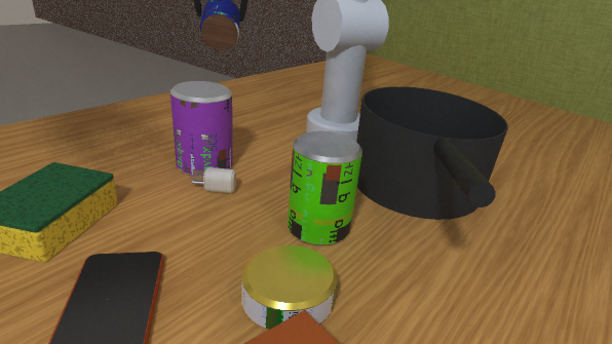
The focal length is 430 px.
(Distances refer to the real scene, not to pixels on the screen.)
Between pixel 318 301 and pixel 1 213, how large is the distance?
0.301 m

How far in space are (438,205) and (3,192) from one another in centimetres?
46.8

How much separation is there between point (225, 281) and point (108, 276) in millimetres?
101

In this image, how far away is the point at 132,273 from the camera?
0.411 meters

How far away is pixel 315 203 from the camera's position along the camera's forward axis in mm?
449

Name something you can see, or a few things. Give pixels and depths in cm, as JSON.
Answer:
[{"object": "plug", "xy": [216, 180], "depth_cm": 54.6}, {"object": "phone", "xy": [104, 321], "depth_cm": 36.0}, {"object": "can", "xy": [201, 125], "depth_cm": 55.4}]

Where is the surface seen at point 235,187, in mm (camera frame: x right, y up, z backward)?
(-88, -21, -568)

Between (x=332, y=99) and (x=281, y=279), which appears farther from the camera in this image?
(x=332, y=99)

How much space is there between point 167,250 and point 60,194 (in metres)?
0.117

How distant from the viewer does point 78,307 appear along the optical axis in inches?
14.66

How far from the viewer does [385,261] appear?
46.1 cm

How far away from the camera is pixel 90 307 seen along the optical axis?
37.3cm

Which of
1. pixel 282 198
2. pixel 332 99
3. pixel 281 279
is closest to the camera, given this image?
pixel 281 279

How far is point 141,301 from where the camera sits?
0.381 m

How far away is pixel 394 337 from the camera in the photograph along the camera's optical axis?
14.48 inches

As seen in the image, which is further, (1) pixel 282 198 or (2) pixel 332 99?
(2) pixel 332 99

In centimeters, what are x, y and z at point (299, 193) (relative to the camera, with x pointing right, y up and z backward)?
(-0.5, -2.3, -45.5)

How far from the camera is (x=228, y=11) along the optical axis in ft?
3.492
